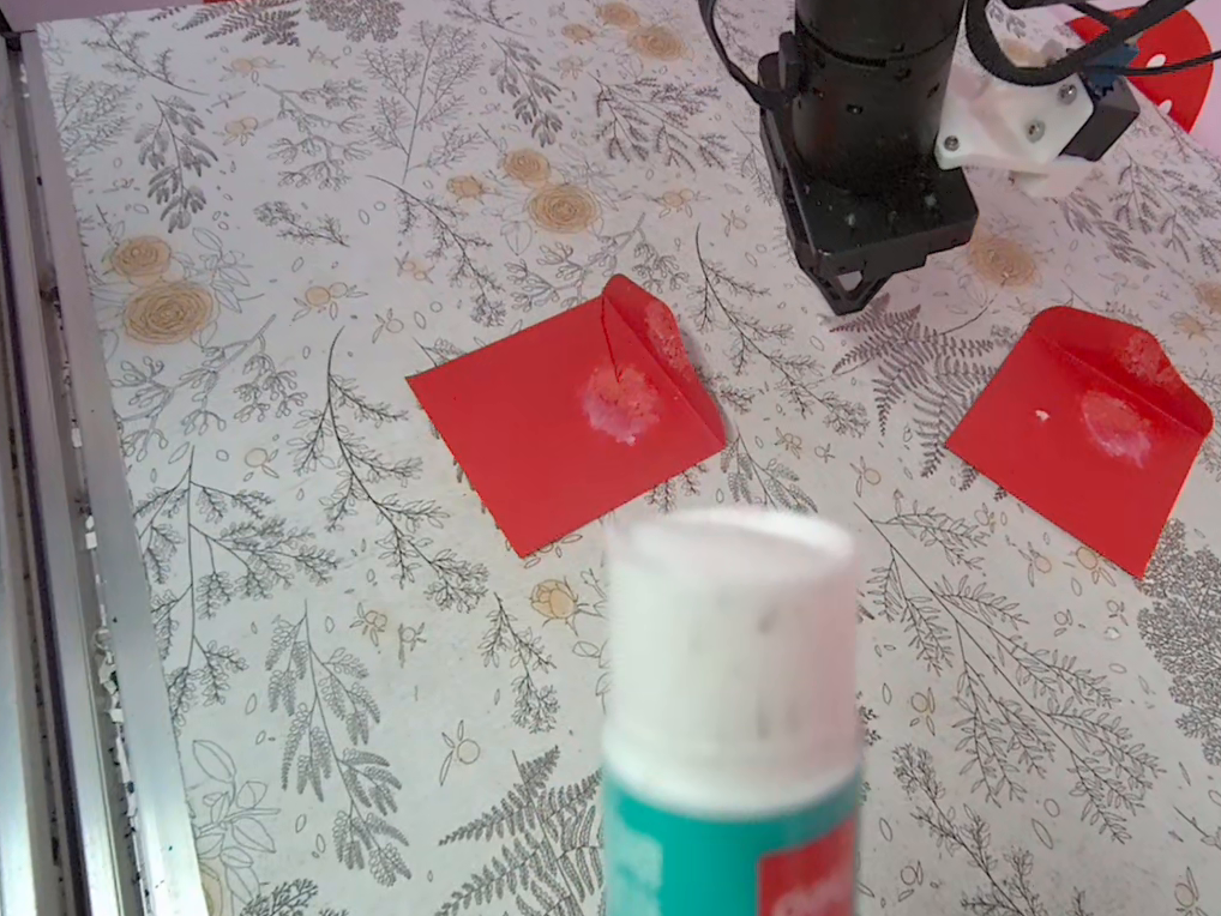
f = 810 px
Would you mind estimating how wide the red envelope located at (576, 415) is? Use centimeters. 11.2 cm
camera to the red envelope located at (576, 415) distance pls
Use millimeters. Looks like 372 mm.
